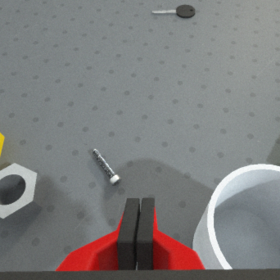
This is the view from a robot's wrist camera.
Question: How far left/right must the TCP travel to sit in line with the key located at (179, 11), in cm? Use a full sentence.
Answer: Lining my fingers up with the key located at (179, 11) takes a sideways move of 3.3 centimeters right.

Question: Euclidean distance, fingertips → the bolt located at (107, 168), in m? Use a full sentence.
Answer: The straight-line distance between the gripper tips and the bolt located at (107, 168) is 0.113 meters.

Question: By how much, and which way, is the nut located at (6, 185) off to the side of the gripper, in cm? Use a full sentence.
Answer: To line the gripper up with the nut located at (6, 185), it needs to move 11.8 centimeters left.

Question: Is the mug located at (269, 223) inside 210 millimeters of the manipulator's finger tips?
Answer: yes

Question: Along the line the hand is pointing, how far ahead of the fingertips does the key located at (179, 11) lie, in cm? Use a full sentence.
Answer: Projected onto the approach axis, the distance from the fingertips to the key located at (179, 11) comes to 27.7 centimeters.

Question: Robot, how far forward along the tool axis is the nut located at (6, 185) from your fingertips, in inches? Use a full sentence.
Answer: Moving straight along its axis, the tool tip reaches the level of the nut located at (6, 185) after 3.5 inches.

